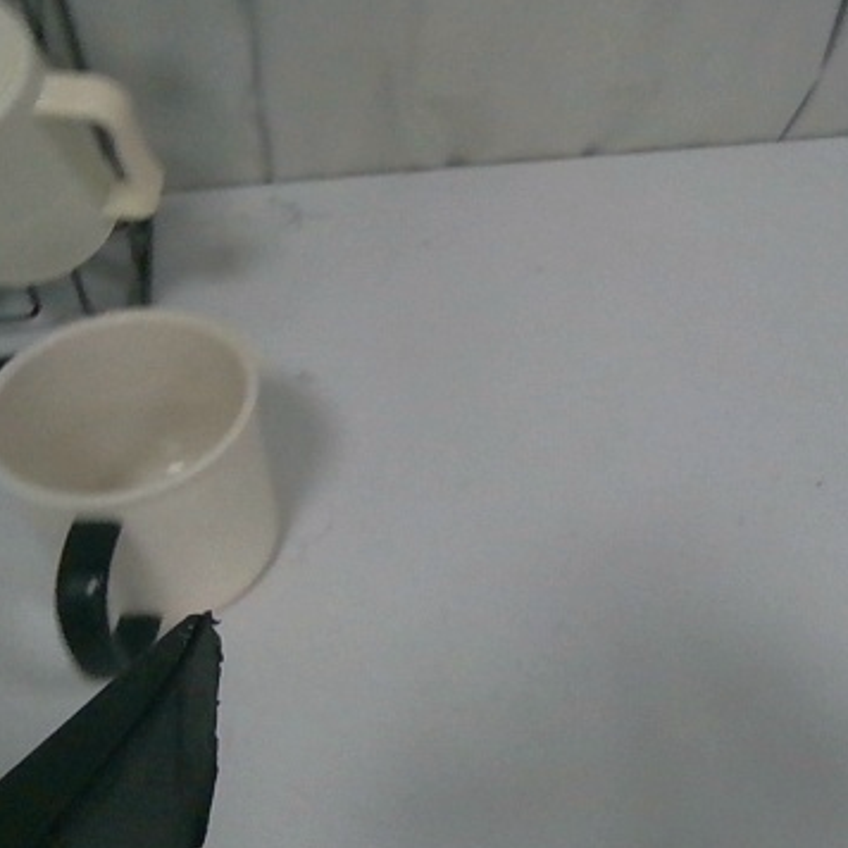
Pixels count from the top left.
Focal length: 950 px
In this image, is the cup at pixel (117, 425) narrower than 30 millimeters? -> nope
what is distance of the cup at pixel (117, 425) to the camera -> 39.2 centimeters
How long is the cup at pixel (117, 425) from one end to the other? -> 11.7 centimeters
